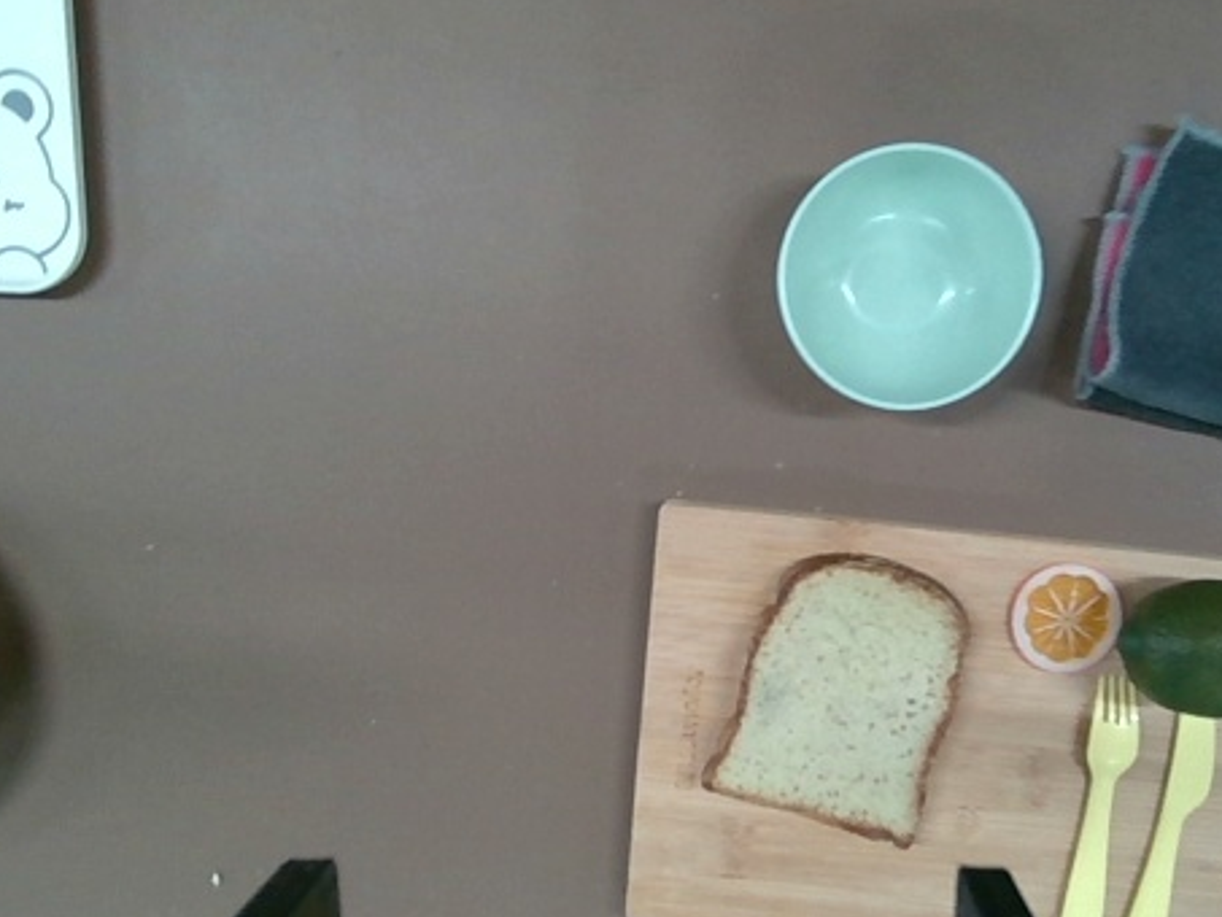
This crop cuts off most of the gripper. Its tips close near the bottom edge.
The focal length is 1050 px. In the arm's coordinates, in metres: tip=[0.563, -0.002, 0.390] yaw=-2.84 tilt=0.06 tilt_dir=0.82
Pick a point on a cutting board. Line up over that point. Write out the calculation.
Cutting board: pixel (724, 864)
Where the gripper would land: (735, 520)
Error right in the picture ≈ -0.009 m
Error up in the picture ≈ -0.193 m
Picture right, in the arm's axes = (cos(yaw), sin(yaw)) = (cos(-2.84), sin(-2.84)) = (-0.955, -0.297)
Picture up, in the arm's axes = (-sin(yaw), cos(yaw)) = (0.297, -0.955)
Move = error right · picture right + error up · picture up = -0.009 · (-0.955, -0.297) + (-0.193) · (0.297, -0.955) = (-0.049, 0.187) m
Target = tip + move = (0.563, -0.002) + (-0.049, 0.187) = (0.514, 0.185) m
Length of the move = √((-0.049)² + 0.187²) = 0.193 m
Lined up to begin with (within 0.02 m)? 0.193 ≥ 0.02, so no
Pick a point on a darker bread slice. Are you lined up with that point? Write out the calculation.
Darker bread slice: pixel (848, 689)
Where the gripper would land: (735, 520)
Error right in the picture ≈ 0.057 m
Error up in the picture ≈ -0.084 m
Picture right, in the arm's axes = (cos(yaw), sin(yaw)) = (cos(-2.84), sin(-2.84)) = (-0.955, -0.297)
Picture up, in the arm's axes = (-sin(yaw), cos(yaw)) = (0.297, -0.955)
Move = error right · picture right + error up · picture up = 0.057 · (-0.955, -0.297) + (-0.084) · (0.297, -0.955) = (-0.079, 0.063) m
Target = tip + move = (0.563, -0.002) + (-0.079, 0.063) = (0.484, 0.061) m
Length of the move = √((-0.079)² + 0.063²) = 0.101 m
Lined up (within 0.02 m)? 0.101 ≥ 0.02, so no
